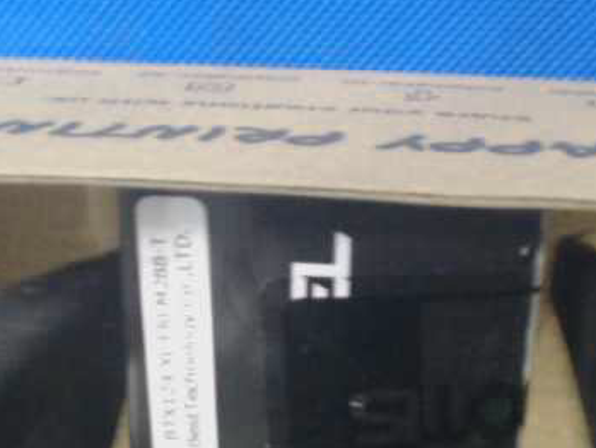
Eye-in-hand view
> Give the depth of pixel (405, 241) relative to the camera. [centimeters]
About 12.1 cm from the camera.
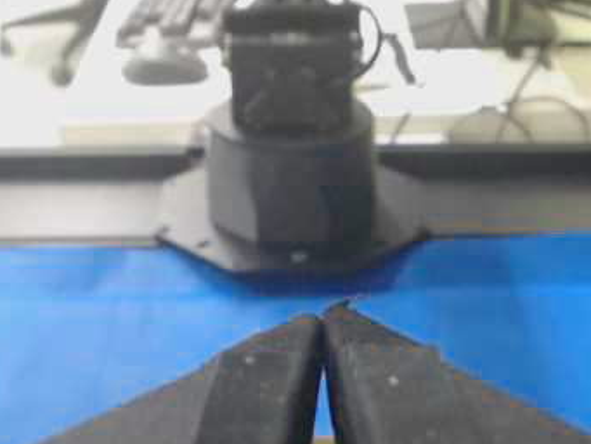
> Give the depth of pixel (385, 351) relative to the camera. [centimeters]
About 13.0 cm from the camera.
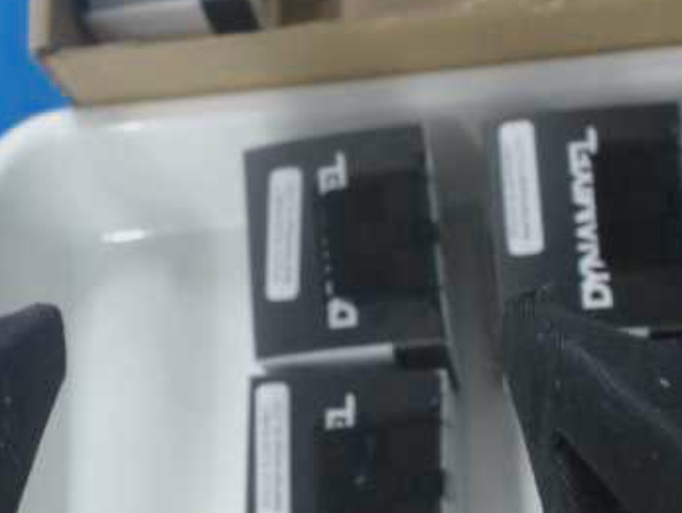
> Give the depth of pixel (507, 446) relative to the camera. [centimeters]
About 34.8 cm from the camera.
